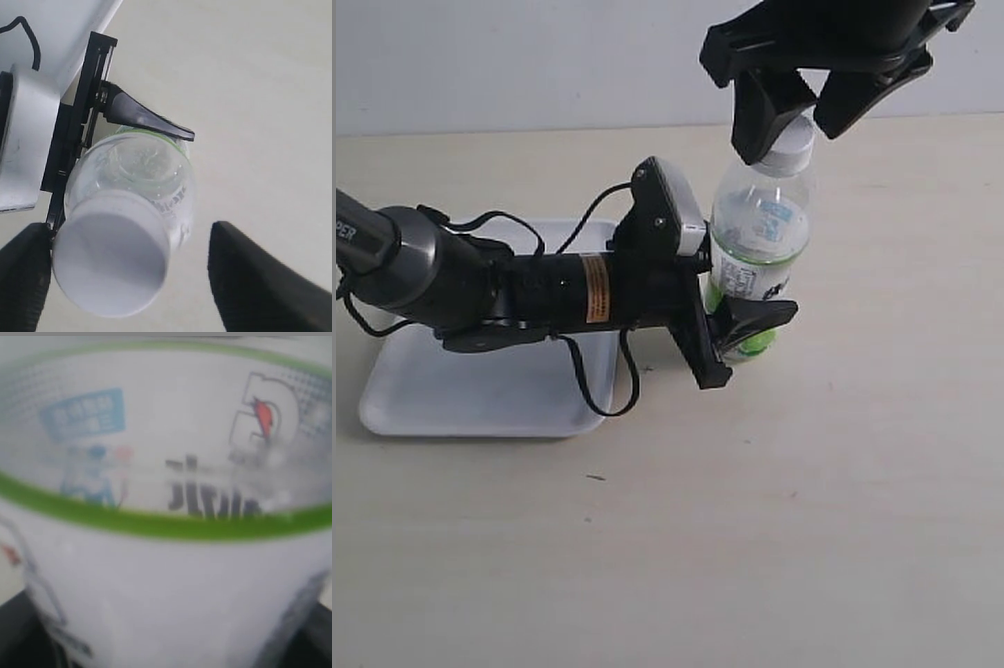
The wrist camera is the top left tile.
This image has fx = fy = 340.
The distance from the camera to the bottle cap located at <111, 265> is 4.4 inches.
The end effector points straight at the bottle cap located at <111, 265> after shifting 0.3 inches to the left and 0.0 inches down.
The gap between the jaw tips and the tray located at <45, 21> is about 11.7 inches.
